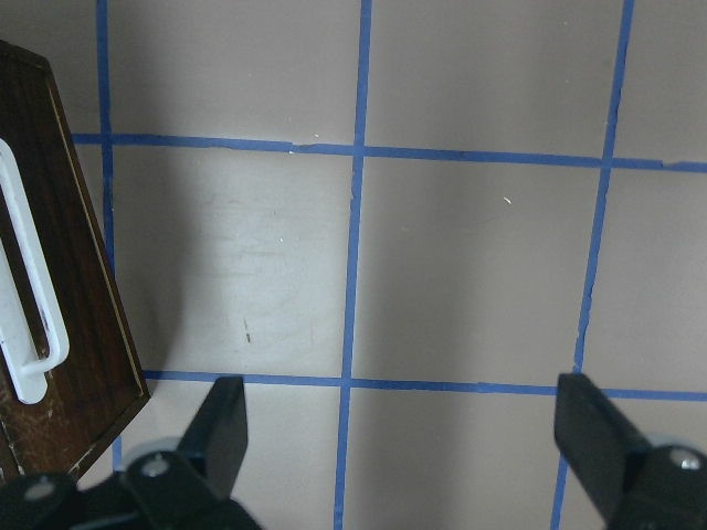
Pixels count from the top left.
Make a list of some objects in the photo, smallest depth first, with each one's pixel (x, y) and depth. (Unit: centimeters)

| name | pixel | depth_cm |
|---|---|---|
| white plastic handle | [27, 371] | 35.5 |
| dark wooden box | [90, 398] | 42.7 |

